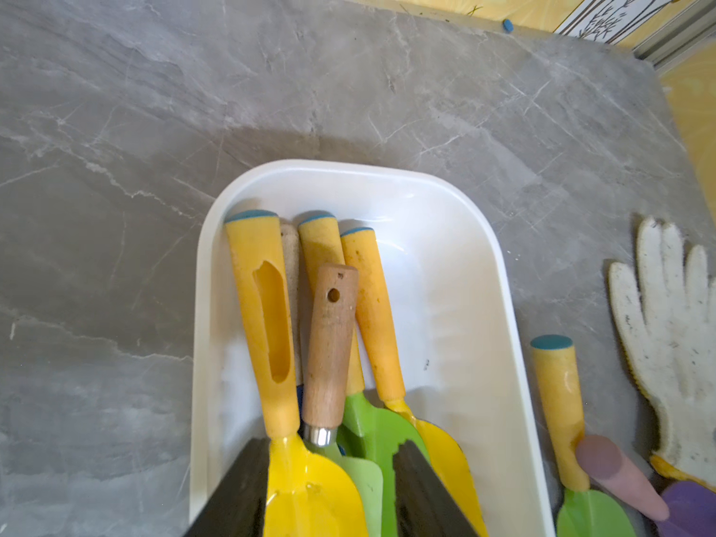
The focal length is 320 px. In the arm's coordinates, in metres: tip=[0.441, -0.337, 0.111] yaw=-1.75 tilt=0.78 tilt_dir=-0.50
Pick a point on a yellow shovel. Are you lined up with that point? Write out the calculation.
Yellow shovel: pixel (312, 506)
Spot straight below the gripper: (285, 424)
Error right in the image: about 0.018 m
Error up in the image: about -0.039 m
Image right, in the arm's axes = (cos(yaw), sin(yaw)) = (cos(-1.75), sin(-1.75)) = (-0.178, -0.984)
Image up, in the arm's axes = (-sin(yaw), cos(yaw)) = (0.984, -0.178)
Move = error right * image right + error up * image up = 0.018 * (-0.178, -0.984) + (-0.039) * (0.984, -0.178) = (-0.042, -0.011) m
Target = tip + move = (0.441, -0.337) + (-0.042, -0.011) = (0.399, -0.348) m
Length of the move = sqrt((-0.042)^2 + (-0.011)^2) = 0.043 m
Lined up (within 0.02 m)? 0.043 >= 0.02, so no
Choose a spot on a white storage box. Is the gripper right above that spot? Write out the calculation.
White storage box: pixel (450, 306)
Spot straight below the gripper: (285, 424)
Error right in the image: about 0.112 m
Error up in the image: about 0.062 m
Image right, in the arm's axes = (cos(yaw), sin(yaw)) = (cos(-1.75), sin(-1.75)) = (-0.178, -0.984)
Image up, in the arm's axes = (-sin(yaw), cos(yaw)) = (0.984, -0.178)
Move = error right * image right + error up * image up = 0.112 * (-0.178, -0.984) + 0.062 * (0.984, -0.178) = (0.041, -0.121) m
Target = tip + move = (0.441, -0.337) + (0.041, -0.121) = (0.482, -0.458) m
Length of the move = sqrt(0.041^2 + (-0.121)^2) = 0.128 m
Lined up (within 0.02 m)? 0.128 >= 0.02, so no
